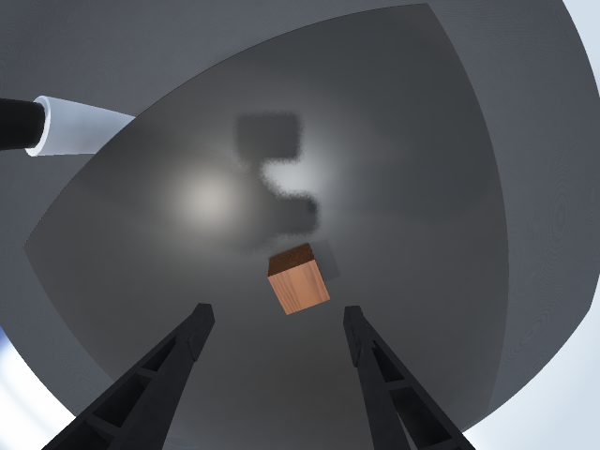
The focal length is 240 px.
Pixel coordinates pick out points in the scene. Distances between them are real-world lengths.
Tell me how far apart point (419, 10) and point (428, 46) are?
0.190 ft

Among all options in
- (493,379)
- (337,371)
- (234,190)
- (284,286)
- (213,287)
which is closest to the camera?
(284,286)

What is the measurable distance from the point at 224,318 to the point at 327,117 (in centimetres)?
26.1

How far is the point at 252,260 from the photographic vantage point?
10.14 inches

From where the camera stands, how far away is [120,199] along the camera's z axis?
0.228m

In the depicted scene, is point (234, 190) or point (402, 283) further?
point (402, 283)

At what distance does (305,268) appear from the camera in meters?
0.214

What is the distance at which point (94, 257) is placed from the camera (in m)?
0.242

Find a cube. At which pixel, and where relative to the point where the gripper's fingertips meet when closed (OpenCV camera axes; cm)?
(297, 279), offset (0.8, 1.1, 11.9)

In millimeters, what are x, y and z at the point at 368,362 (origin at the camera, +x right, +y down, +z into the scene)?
(21, 42, 63)

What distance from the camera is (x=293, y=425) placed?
34.9cm

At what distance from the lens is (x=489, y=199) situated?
0.860 feet

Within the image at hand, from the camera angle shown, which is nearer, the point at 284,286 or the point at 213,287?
the point at 284,286

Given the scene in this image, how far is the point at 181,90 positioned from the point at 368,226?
0.254 meters

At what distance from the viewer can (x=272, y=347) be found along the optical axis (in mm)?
291

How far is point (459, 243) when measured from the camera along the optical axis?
0.274 metres

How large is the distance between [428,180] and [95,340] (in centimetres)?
57.2

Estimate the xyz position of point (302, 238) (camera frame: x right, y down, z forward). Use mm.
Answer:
(2, 14, 256)
